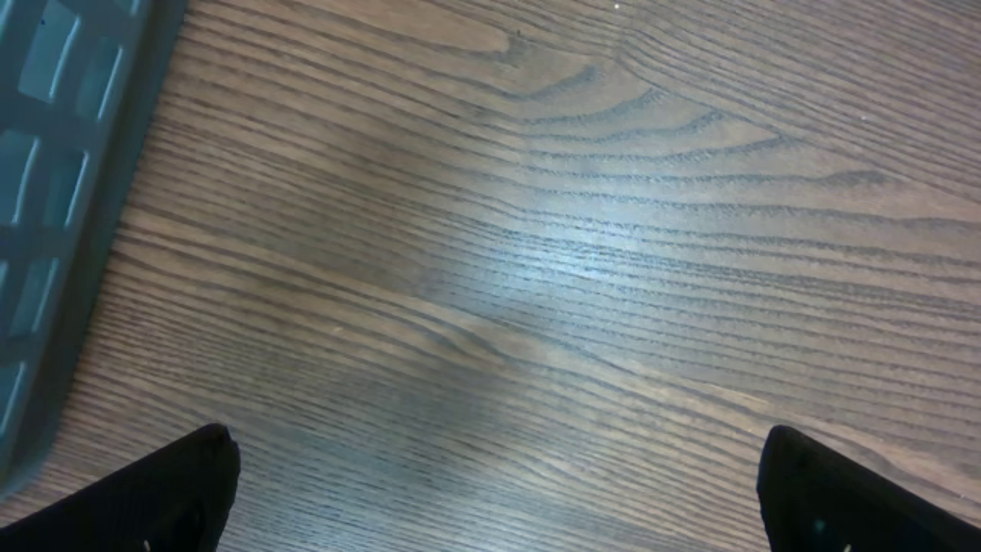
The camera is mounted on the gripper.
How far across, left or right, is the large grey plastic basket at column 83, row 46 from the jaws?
0.120 m left
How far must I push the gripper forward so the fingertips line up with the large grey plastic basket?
0.089 m
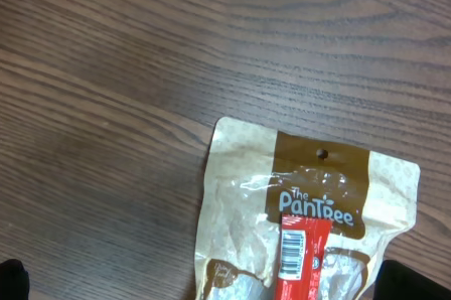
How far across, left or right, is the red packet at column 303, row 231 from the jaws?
0.071 m right
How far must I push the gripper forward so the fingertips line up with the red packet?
0.101 m
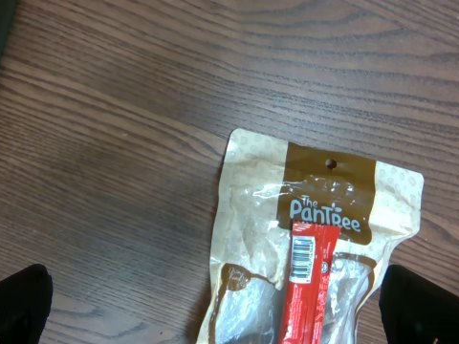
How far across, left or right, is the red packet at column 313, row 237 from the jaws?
0.071 m right
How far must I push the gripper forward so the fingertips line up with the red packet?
0.101 m
